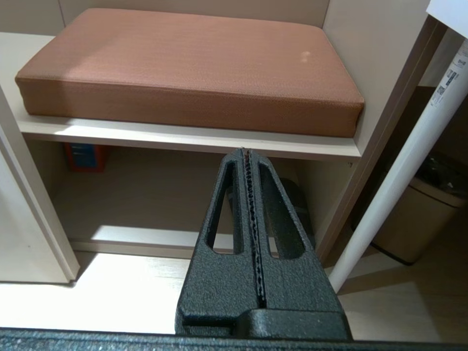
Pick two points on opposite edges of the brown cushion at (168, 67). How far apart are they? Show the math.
True span ≈ 65.8 cm
Edge pixels: (31, 58), (352, 81)
Span in pixels = √((352 − 31)² + (81 − 58)²) = 322 px
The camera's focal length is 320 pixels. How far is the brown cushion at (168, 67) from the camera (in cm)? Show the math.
Distance from the camera = focal length × true span ÷ span in pixels = 320 × 65.8 ÷ 322 = 65.4 cm
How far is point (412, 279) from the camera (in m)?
0.906
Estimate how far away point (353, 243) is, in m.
0.698
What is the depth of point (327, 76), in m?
0.649
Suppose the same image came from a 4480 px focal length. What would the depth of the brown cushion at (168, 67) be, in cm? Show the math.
Distance from the camera = focal length × true span ÷ span in pixels = 4480 × 65.8 ÷ 322 = 915.5 cm
